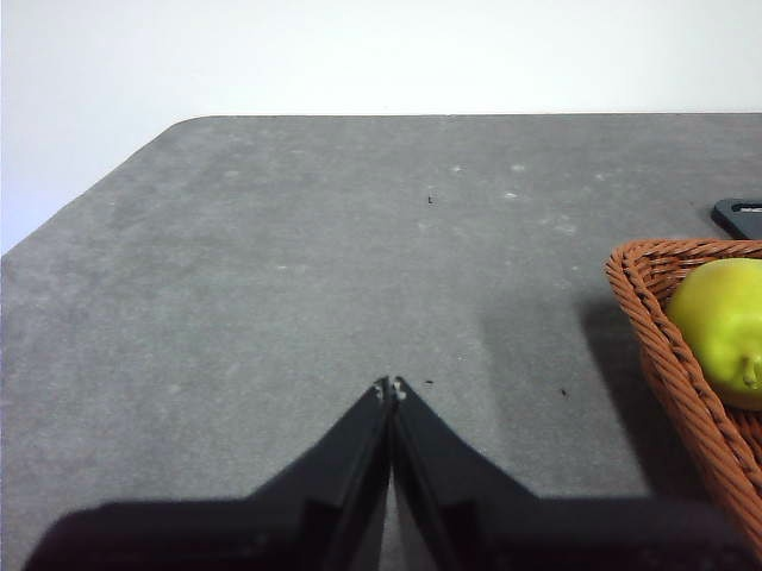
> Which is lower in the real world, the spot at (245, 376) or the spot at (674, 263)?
The spot at (245, 376).
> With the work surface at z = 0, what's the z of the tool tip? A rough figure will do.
11 cm.
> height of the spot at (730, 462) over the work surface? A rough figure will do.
6 cm.
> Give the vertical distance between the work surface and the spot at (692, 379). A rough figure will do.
6 cm.
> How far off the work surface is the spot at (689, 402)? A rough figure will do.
6 cm.
